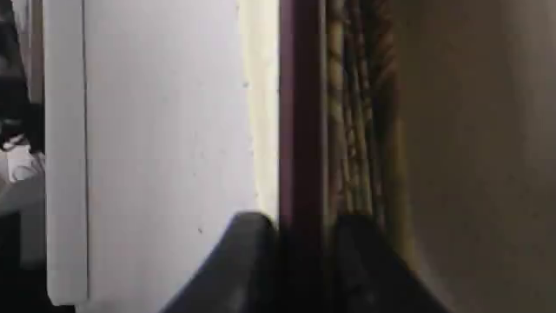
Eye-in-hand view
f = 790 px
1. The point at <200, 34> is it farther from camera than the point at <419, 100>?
yes
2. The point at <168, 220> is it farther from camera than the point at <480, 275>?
yes
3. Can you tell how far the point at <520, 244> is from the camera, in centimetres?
approximately 15.7 cm
